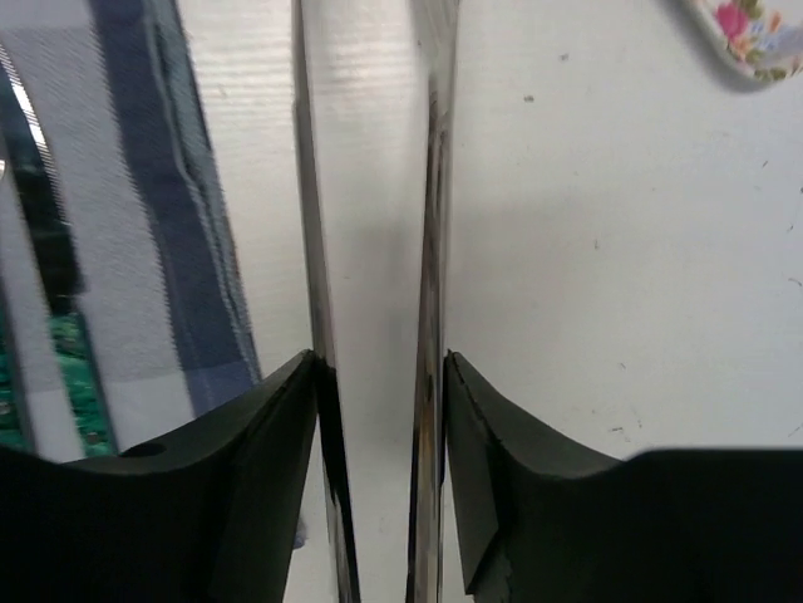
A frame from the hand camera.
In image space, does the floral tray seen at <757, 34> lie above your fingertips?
Yes.
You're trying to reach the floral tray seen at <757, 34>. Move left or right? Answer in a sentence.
To grasp the floral tray seen at <757, 34>, the jaws have to slide right.
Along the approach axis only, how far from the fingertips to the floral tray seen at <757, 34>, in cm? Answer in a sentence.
Ignoring sideways offset, the floral tray seen at <757, 34> is ahead of the fingertips along the tool axis by 14.4 cm.
